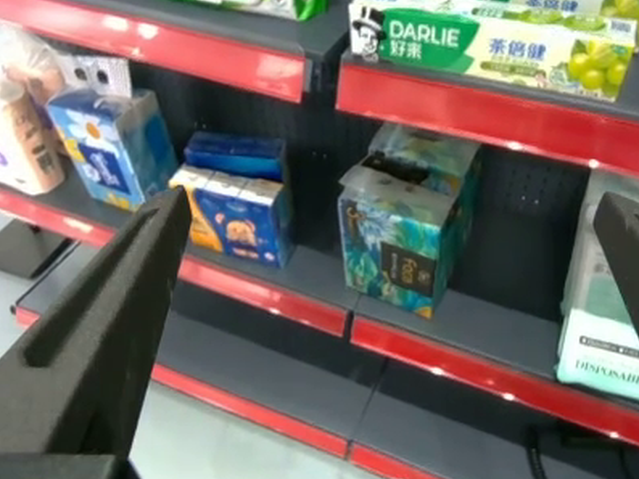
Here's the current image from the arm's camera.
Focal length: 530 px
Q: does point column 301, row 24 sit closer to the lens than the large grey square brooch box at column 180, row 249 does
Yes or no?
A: No large grey square brooch box in view, so I can't say.
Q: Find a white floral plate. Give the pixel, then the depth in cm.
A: I don't see a white floral plate.
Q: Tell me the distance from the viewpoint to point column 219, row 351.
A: 98.3 cm
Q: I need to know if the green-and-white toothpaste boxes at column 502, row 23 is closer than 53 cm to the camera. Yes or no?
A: yes
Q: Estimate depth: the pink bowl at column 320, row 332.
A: I don't see the pink bowl anywhere in the frame.
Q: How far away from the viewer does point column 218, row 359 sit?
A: 97.3 cm
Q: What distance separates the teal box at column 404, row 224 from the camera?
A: 57.4 cm
